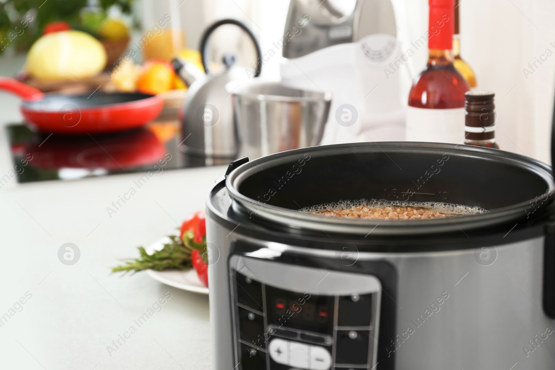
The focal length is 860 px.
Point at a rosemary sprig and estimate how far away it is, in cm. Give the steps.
Pixel: (162, 257)
Endpoints: (111, 270), (205, 244)
Span in the image = sqrt((205 - 111)^2 + (270 - 244)^2) = 98 px
True span: about 11.6 cm
Depth = focal length * true span / span in the image = 860 * 11.6 / 98 = 101.8 cm
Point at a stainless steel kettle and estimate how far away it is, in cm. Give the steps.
Pixel: (212, 100)
Endpoints: (203, 155), (224, 19)
Span in the image = sqrt((224 - 203)^2 + (155 - 19)^2) = 138 px
True span: about 25.8 cm
Depth = focal length * true span / span in the image = 860 * 25.8 / 138 = 160.8 cm
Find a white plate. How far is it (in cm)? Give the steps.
Pixel: (176, 274)
Endpoints: (145, 248), (207, 293)
Span in the image = sqrt((207 - 145)^2 + (293 - 248)^2) = 77 px
True span: about 9.0 cm
Depth = focal length * true span / span in the image = 860 * 9.0 / 77 = 100.5 cm
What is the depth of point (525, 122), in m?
1.03
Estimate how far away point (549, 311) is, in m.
0.71
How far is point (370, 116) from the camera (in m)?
1.24
